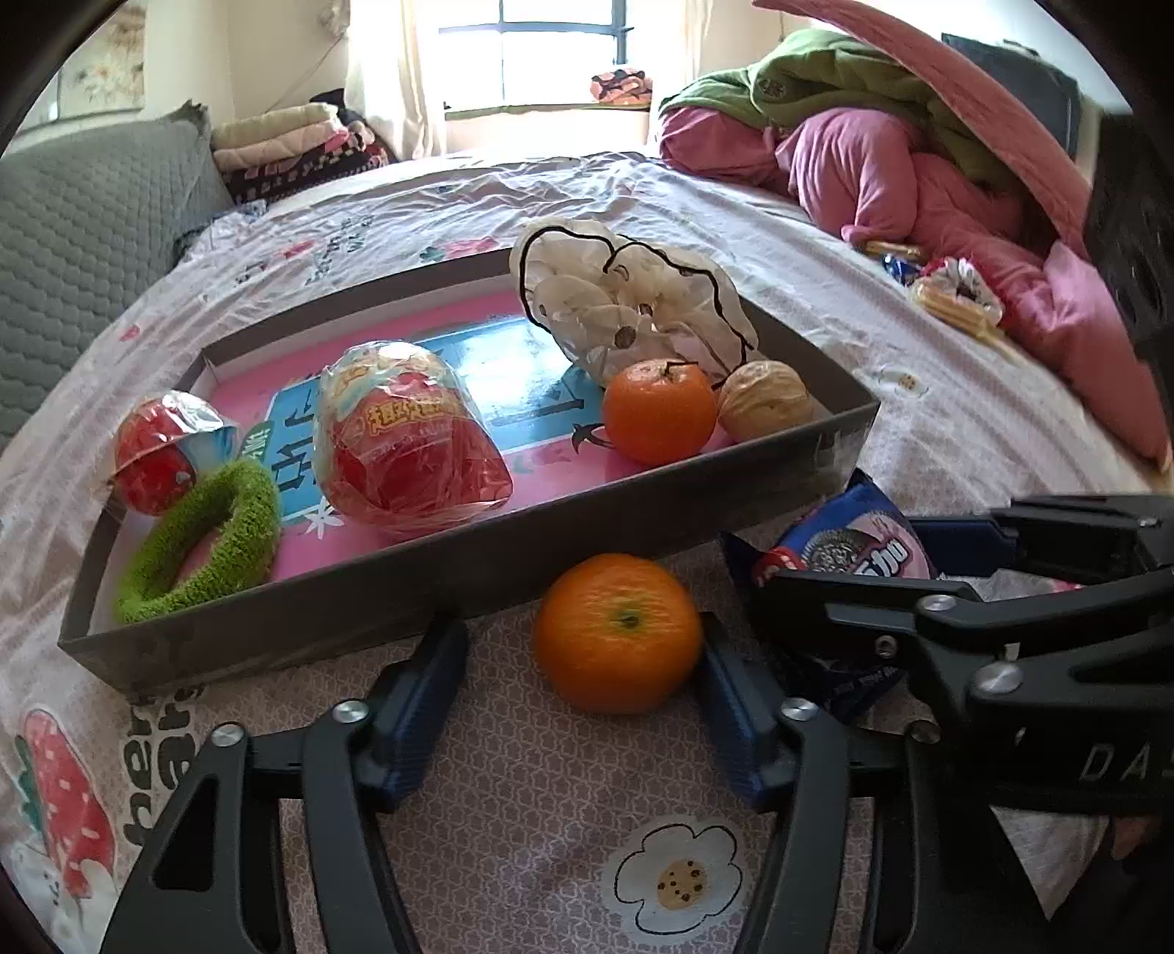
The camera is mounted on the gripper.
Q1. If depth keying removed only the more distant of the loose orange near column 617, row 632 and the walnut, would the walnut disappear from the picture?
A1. yes

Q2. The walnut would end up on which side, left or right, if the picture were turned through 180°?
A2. left

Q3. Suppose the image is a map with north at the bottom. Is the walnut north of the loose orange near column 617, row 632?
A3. no

